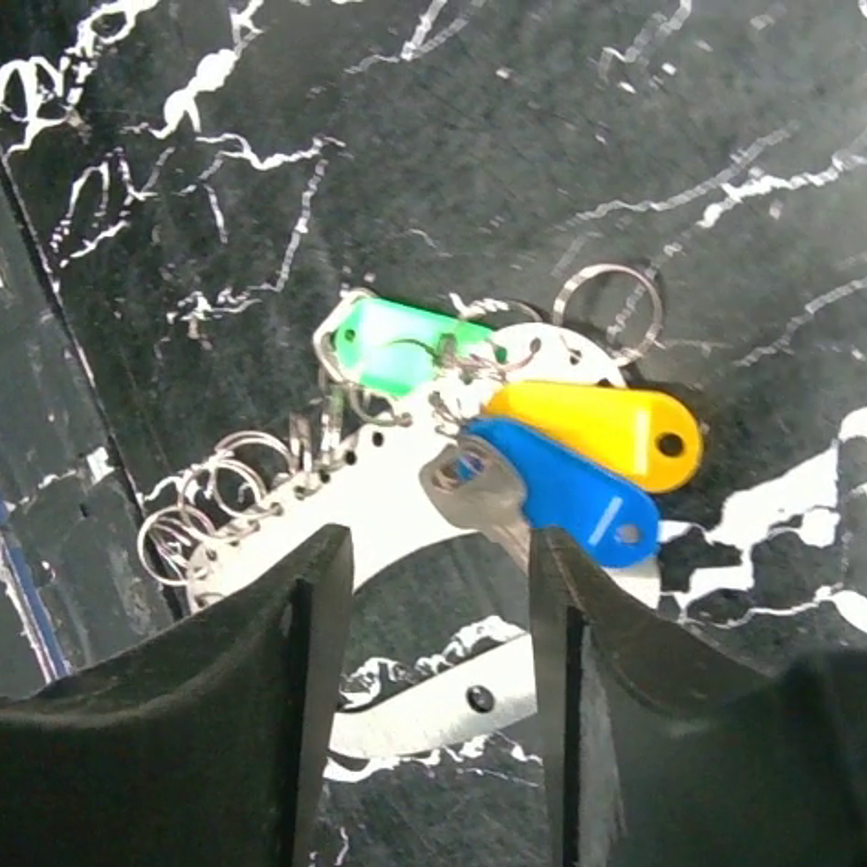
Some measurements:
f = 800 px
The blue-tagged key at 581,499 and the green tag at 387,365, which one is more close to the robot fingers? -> The nearer one: the blue-tagged key.
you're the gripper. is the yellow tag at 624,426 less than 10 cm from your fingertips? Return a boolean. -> true
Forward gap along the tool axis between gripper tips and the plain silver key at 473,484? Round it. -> 3 cm or so.
